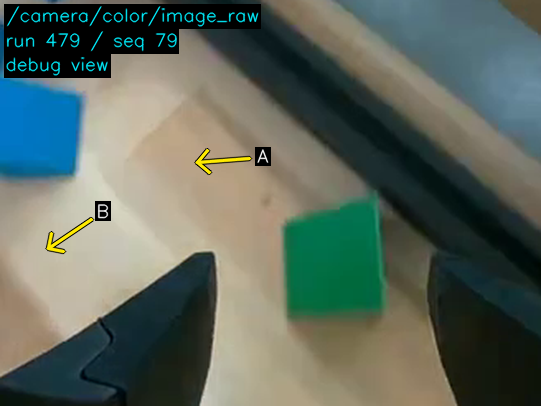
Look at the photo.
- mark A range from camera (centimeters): 18.5
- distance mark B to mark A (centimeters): 6.0
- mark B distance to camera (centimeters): 18.8
